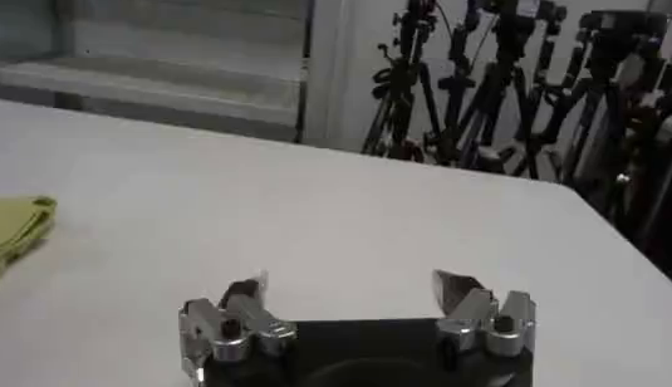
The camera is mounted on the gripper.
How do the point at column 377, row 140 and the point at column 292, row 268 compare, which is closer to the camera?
point at column 292, row 268
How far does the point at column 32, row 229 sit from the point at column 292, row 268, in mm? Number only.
210
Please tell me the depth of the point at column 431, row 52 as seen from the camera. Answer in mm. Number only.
1441
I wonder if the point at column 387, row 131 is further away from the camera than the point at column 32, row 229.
Yes.
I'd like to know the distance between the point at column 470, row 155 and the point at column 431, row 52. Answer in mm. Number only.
465
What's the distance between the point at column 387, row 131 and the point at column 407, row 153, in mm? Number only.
83
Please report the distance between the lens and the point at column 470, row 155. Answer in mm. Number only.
1180
